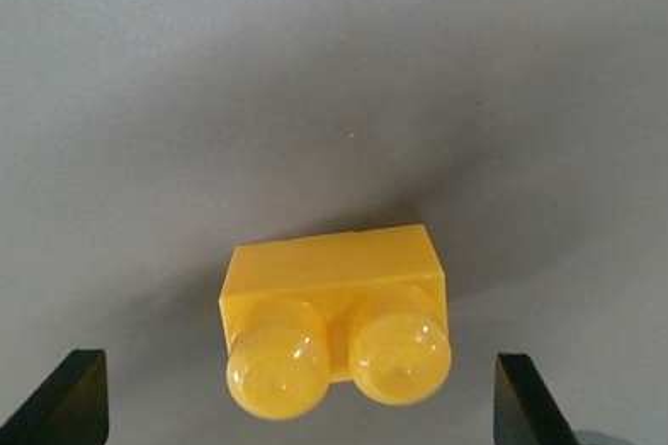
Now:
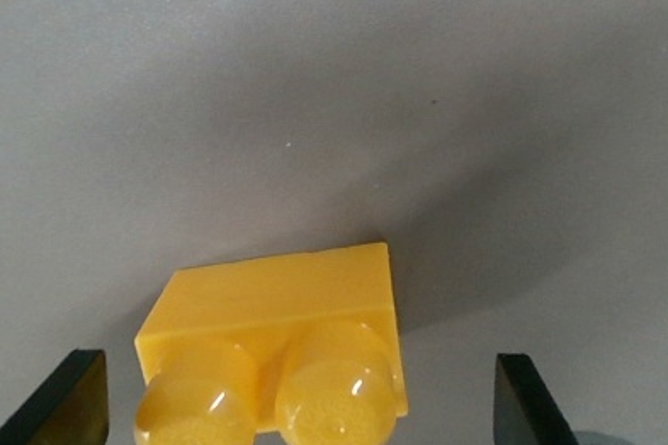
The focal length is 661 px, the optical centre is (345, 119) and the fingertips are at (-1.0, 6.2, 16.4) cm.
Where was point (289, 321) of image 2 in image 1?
[353, 285]
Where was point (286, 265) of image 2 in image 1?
[338, 241]
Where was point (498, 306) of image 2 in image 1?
[522, 282]
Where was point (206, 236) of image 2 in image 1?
[243, 222]
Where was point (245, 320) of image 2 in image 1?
[314, 283]
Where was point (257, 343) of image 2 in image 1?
[326, 303]
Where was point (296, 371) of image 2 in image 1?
[366, 324]
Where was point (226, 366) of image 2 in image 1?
[302, 321]
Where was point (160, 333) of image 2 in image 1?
[241, 294]
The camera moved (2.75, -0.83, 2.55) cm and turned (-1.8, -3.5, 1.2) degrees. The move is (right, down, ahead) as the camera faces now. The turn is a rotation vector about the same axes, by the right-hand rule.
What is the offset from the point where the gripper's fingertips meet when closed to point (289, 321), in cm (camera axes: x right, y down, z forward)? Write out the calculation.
In image 1: (353, 285)
Lens distortion: small
Corrected for the turn = (353, 285) rotated by (1.8, 3.5, -1.2) degrees = (397, 263)
Disparity in x = 397 − 289 = 108 px
Pixels from centre = 397 − 345 = 52 px
Depth = (focal length × move right − pixels from centre × move ahead) / disparity = (661 × 2.75 − 52 × 2.55) / 108 = (1817.75 − 132.6) / 108 = 1685.15 / 108 = 15.6 cm
Right of the camera = (x − centre x) × depth / focal length = (289 − 345) × 15.6 / 661 = -1.3 cm
Down from the camera = (y − centre y) × depth / focal length = (321 − 119) × 15.6 / 661 = 4.8 cm
Offset = (right, down, depth) − fingertips = (-1.3, 4.8, 15.6) − (-1.0, 6.2, 16.4) = (-0.3, -1.4, -0.8) cm
Between the fingers? maybe
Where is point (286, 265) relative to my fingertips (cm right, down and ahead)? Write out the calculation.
In image 1: (338, 241)
Lens distortion: small
Corrected for the turn = (338, 241) rotated by (1.8, 3.5, -1.2) degrees = (381, 219)
Disparity in x = 381 − 286 = 95 px
Pixels from centre = 381 − 345 = 36 px
Depth = (focal length × move right − pixels from centre × move ahead) / disparity = (661 × 2.75 − 36 × 2.55) / 95 = (1817.75 − 91.8) / 95 = 1725.95 / 95 = 18.2 cm
Right of the camera = (x − centre x) × depth / focal length = (286 − 345) × 18.2 / 661 = -1.6 cm
Down from the camera = (y − centre y) × depth / focal length = (265 − 119) × 18.2 / 661 = 4.0 cm
Offset = (right, down, depth) − fingertips = (-1.6, 4.0, 18.2) − (-1.0, 6.2, 16.4) = (-0.6, -2.2, 1.8) cm
Between the fingers? no
